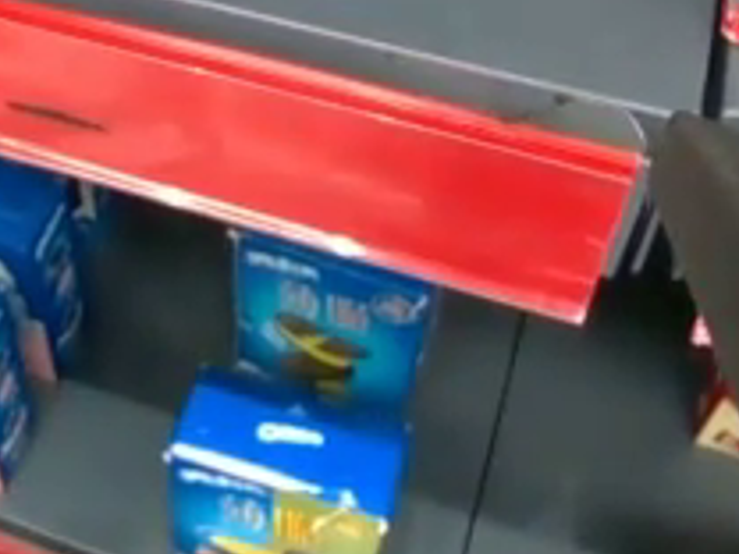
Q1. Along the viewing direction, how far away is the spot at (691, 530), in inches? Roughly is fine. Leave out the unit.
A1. 27

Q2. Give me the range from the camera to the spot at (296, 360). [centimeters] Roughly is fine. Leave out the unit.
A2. 64

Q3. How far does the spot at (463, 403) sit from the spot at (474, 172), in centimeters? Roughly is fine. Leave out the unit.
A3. 47

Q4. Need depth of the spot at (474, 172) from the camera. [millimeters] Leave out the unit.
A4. 257

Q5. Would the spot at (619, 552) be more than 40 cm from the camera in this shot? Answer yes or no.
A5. yes

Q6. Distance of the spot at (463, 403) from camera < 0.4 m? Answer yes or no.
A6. no

